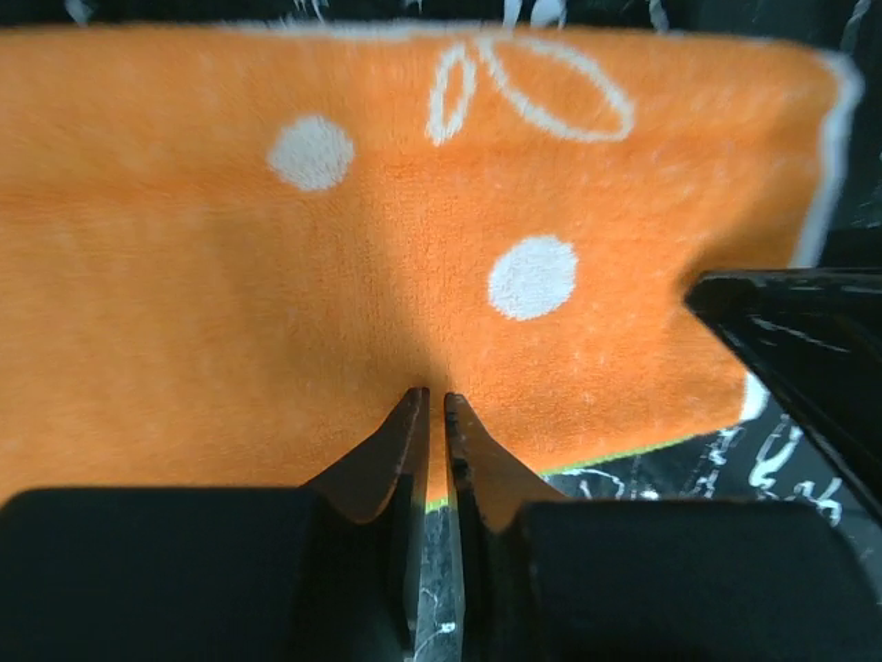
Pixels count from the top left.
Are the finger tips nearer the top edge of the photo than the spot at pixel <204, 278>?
No.
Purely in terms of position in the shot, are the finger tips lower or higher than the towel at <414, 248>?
Lower.
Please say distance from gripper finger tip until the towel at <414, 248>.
4.5 cm.
